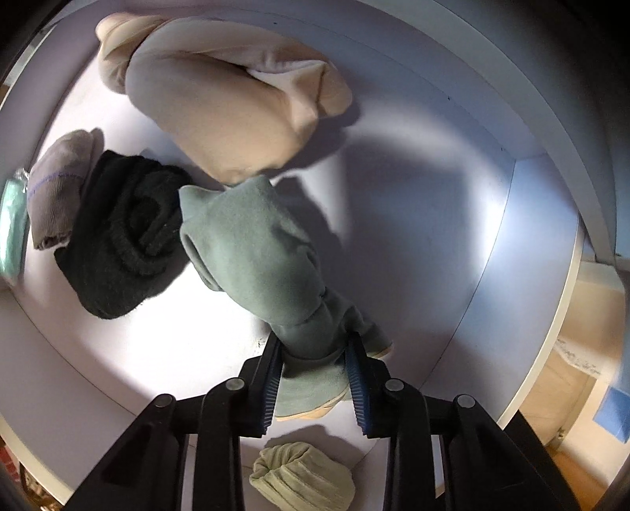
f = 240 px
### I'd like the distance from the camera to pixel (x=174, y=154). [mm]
135mm

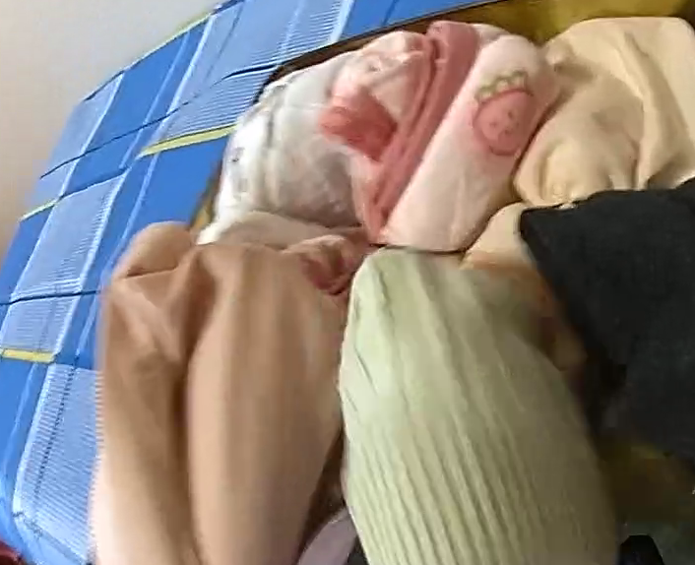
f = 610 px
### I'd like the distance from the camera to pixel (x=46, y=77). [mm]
740mm

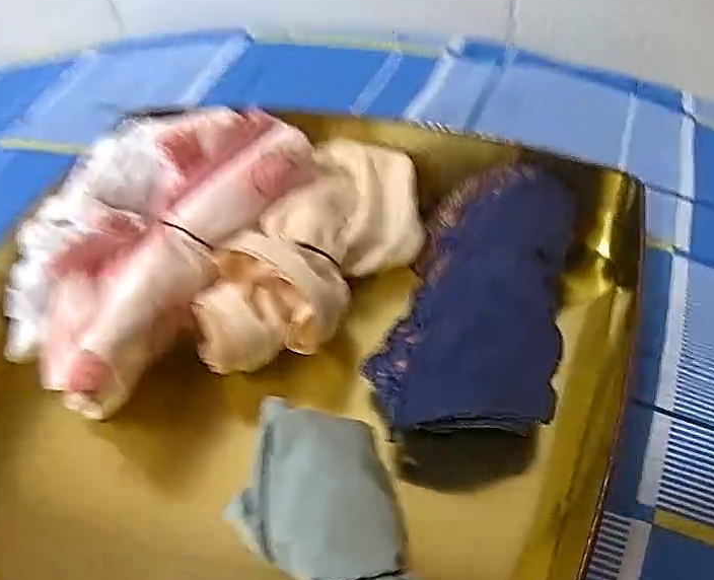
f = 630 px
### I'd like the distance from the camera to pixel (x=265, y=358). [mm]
280mm

